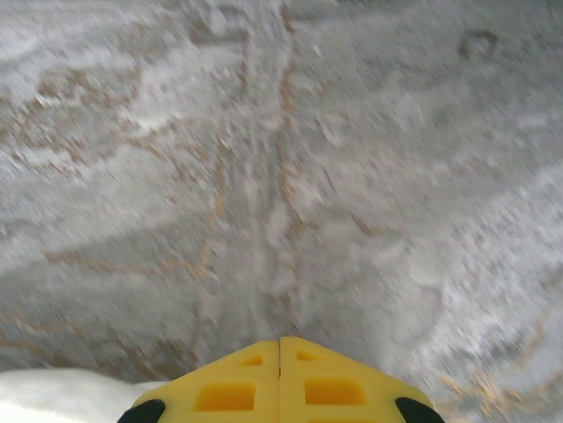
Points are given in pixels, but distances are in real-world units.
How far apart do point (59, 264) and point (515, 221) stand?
186mm

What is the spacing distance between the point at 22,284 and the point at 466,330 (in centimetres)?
18.6

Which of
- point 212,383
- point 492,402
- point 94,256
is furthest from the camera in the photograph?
point 94,256

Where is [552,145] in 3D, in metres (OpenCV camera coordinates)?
(0.100, -0.024, 0.138)

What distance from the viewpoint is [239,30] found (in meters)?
0.157

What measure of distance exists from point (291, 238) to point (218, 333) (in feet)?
0.158

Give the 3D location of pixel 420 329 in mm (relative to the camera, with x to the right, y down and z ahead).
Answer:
(52, 44, 140)

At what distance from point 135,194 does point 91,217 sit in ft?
0.074

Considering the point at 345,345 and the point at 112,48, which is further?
the point at 112,48

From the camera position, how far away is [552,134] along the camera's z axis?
0.139m

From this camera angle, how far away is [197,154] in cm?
15.5

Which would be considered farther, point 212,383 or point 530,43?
point 530,43

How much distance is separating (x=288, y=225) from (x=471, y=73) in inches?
3.60

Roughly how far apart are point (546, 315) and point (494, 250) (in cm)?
2.9

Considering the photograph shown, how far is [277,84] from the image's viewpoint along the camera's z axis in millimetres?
153

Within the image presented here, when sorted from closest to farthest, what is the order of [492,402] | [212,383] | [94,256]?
[212,383] → [492,402] → [94,256]

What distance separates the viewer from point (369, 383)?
2.69 inches

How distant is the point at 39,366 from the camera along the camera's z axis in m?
0.158

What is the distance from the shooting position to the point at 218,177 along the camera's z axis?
0.154 meters

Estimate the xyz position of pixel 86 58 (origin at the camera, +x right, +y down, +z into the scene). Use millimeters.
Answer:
(-87, -68, 165)

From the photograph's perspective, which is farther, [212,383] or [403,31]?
[403,31]

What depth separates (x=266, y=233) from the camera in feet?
0.491

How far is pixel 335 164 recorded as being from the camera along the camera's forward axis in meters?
0.148
